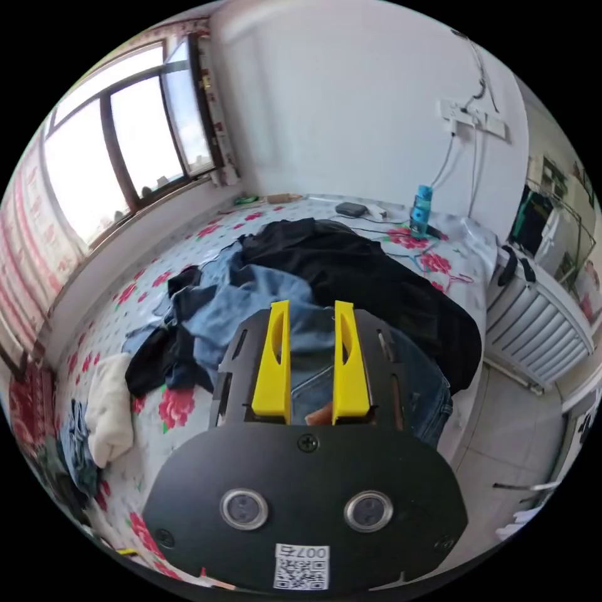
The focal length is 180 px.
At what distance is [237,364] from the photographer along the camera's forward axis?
0.076 meters

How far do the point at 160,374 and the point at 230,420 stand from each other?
0.448 m

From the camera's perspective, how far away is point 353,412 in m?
0.058

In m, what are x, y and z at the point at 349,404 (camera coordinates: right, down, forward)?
(0.019, 0.037, 0.060)

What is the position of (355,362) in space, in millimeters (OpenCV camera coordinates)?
(25, 25, 75)

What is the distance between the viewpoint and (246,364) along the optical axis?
7.6 centimetres

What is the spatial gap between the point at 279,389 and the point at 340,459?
3.6cm

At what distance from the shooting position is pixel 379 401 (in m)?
0.060

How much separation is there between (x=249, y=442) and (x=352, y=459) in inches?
1.26

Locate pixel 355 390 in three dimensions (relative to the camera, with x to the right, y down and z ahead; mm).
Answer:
(22, 34, 65)

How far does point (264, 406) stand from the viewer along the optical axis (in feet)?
0.201

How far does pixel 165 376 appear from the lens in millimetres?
325

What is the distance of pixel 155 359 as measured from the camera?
0.357 metres

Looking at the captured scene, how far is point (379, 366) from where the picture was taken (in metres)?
0.073

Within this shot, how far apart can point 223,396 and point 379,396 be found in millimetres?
64

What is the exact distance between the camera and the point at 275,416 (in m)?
0.060

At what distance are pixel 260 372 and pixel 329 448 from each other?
0.140ft
